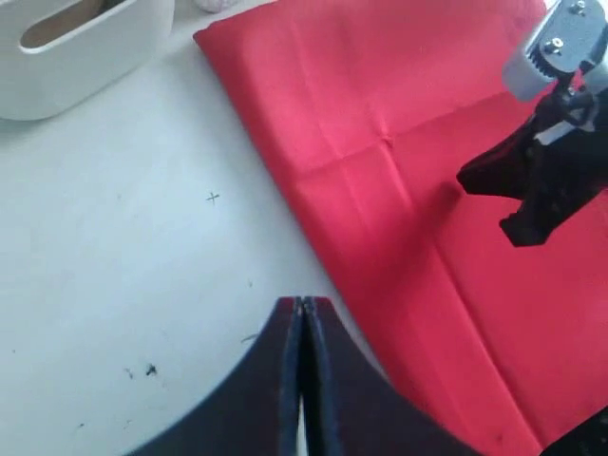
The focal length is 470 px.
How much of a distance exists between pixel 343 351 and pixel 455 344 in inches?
11.60

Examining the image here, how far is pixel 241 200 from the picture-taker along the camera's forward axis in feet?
1.165

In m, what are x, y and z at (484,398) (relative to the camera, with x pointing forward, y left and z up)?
(0.346, -0.133, -0.140)

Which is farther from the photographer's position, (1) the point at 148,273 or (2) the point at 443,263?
(2) the point at 443,263

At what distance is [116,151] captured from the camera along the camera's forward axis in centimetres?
33.8

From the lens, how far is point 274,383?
7.7cm

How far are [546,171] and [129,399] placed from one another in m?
0.287

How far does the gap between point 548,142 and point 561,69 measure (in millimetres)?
41

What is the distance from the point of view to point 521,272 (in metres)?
0.386

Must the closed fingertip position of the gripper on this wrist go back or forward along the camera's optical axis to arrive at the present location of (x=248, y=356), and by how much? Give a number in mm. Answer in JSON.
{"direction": "back", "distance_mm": 34}

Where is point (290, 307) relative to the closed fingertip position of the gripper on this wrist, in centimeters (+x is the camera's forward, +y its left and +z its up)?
(-1.1, 0.4, 0.9)

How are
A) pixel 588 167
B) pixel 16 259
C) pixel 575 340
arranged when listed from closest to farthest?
pixel 588 167 < pixel 16 259 < pixel 575 340

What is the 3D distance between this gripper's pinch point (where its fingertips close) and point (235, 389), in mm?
46

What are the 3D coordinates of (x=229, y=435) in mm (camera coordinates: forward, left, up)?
(62, 9, -30)

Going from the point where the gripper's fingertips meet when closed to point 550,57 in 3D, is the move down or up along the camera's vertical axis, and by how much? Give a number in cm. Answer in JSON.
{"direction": "up", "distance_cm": 10.2}

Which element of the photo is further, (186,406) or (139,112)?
(139,112)

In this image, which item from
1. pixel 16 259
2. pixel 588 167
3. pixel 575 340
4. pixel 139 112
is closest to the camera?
pixel 588 167

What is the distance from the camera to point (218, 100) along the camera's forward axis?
366 mm

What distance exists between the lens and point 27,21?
0.219 meters

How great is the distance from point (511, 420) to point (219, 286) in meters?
0.235

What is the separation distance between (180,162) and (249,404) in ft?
0.974

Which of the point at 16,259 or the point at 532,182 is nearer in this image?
the point at 532,182

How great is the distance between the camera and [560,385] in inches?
14.42

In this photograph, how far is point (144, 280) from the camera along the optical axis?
0.325m

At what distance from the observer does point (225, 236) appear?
34.6 cm

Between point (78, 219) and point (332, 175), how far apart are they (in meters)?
0.184

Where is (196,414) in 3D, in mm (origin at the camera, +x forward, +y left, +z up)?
(68, 15, -30)
